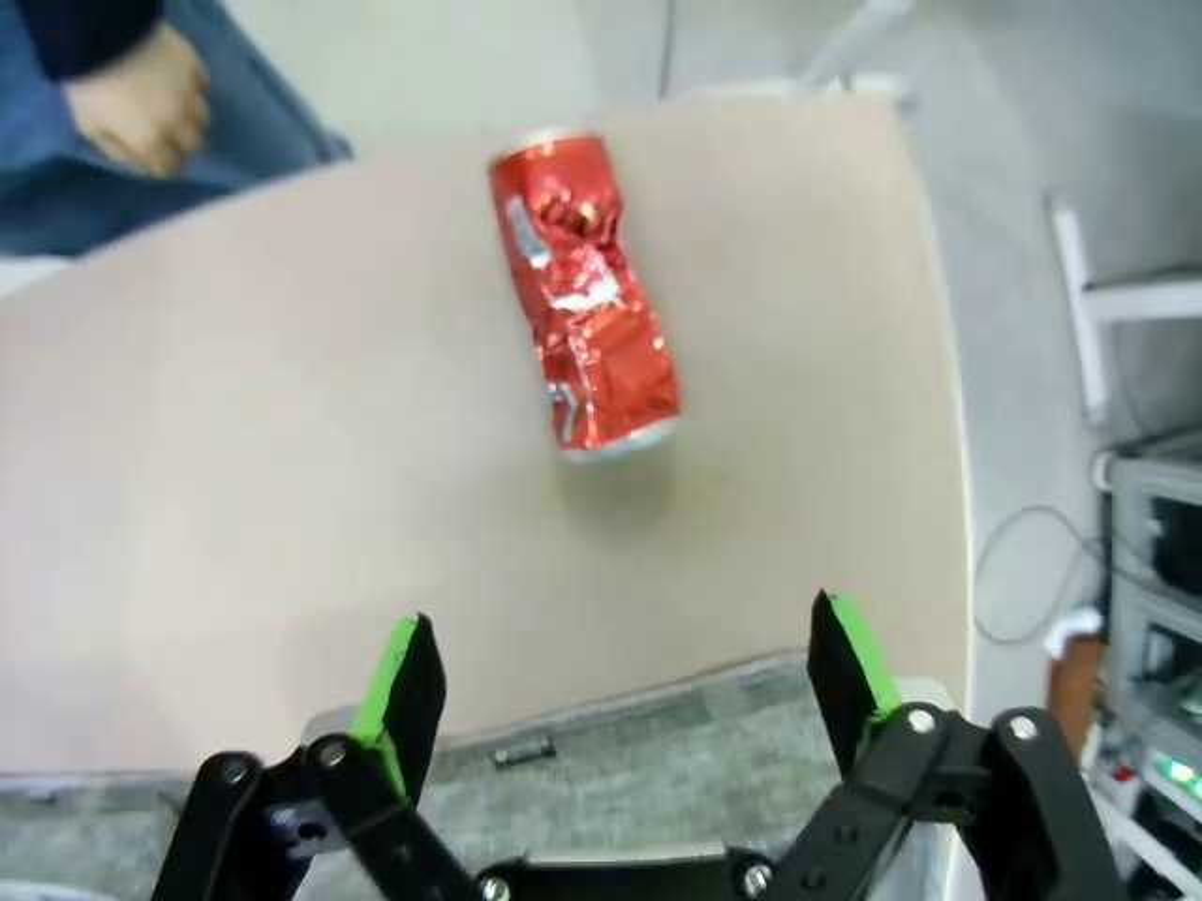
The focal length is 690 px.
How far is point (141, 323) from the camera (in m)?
0.287
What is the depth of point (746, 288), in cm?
30.2
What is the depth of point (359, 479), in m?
0.303
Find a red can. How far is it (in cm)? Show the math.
Pixel: (581, 320)
Opposite edges: (542, 139), (627, 447)
Apparent size = √((627 − 542)² + (447 − 139)²) = 320 px
Physical size ≈ 12.4 cm
Depth = focal length × physical size / apparent size = 690 × 12.4 / 320 = 26.7 cm
